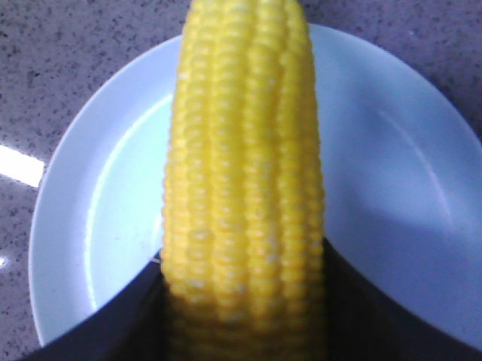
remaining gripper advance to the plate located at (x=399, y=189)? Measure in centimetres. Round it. Close to 3 cm.
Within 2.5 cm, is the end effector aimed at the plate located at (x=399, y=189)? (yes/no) no
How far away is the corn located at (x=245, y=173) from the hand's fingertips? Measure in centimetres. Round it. roughly 4 cm
